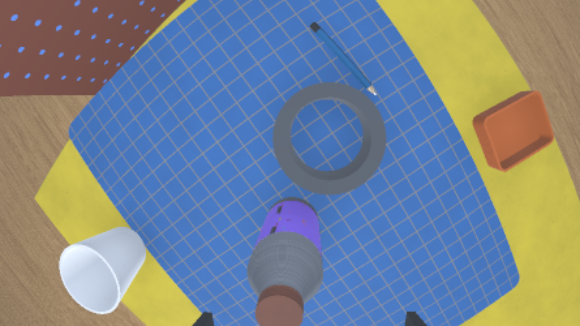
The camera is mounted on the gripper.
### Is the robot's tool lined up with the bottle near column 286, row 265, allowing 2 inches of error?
Yes.

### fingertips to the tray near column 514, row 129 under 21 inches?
Yes.

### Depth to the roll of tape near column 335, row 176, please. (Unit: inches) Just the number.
12.3

